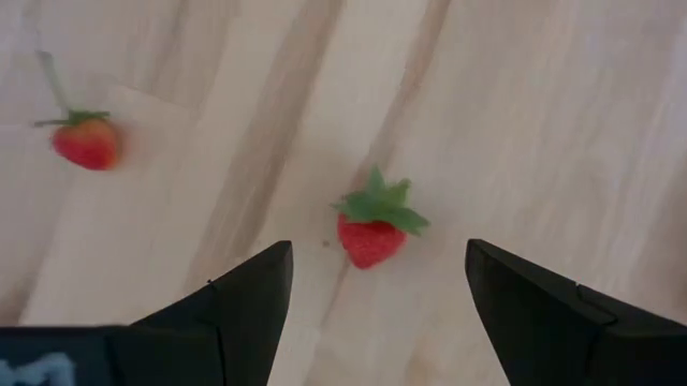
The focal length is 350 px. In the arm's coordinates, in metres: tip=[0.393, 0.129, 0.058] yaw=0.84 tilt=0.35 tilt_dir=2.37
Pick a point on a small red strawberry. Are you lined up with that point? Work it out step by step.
Small red strawberry: pixel (376, 224)
Where the gripper would land: (368, 237)
Gap right in the picture ≈ 0.003 m
Gap up in the picture ≈ 0.005 m
Picture right, in the arm's axes = (cos(yaw), sin(yaw)) = (cos(0.84), sin(0.84)) = (0.667, 0.745)
Picture up, in the arm's axes = (-sin(yaw), cos(yaw)) = (-0.745, 0.667)
Move = gap right × picture right + gap up × picture up = 0.003 × (0.667, 0.745) + 0.005 × (-0.745, 0.667) = (-0.002, 0.006) m
Goal = tip + move = (0.393, 0.129) + (-0.002, 0.006) = (0.391, 0.135) m
Length of the move = √((-0.002)² + 0.006²) = 0.006 m
Lined up (within 0.02 m)? 0.006 < 0.02, so yes
